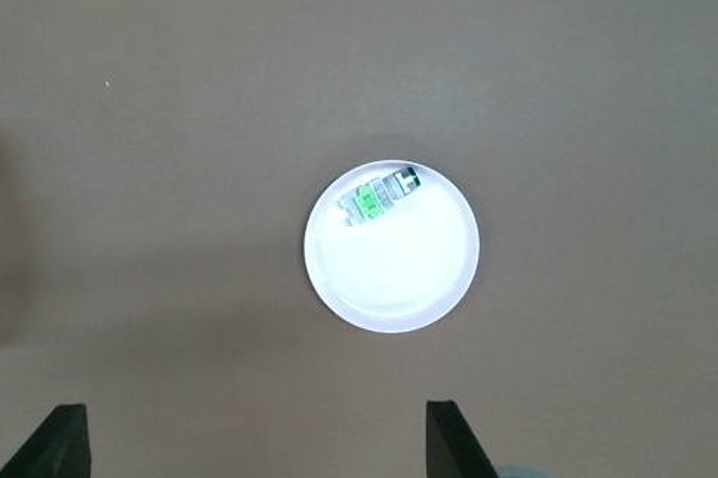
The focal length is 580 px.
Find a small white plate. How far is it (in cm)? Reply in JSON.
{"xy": [391, 275], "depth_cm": 62.2}
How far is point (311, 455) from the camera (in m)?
0.643
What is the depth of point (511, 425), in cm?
63.1
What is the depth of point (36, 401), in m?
0.651
